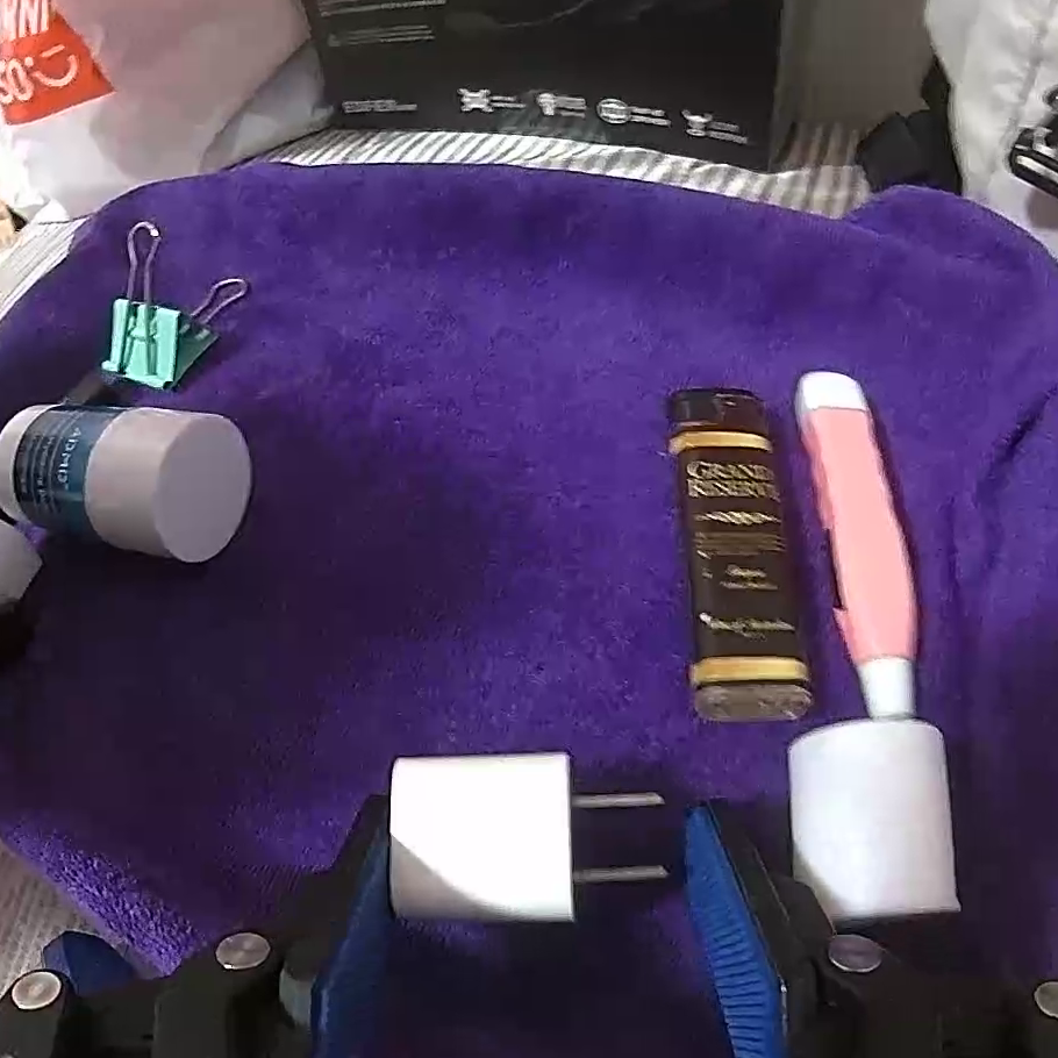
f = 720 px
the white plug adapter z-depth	0.105 m
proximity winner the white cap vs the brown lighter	the white cap
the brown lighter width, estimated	0.022 m
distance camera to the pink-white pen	0.140 m
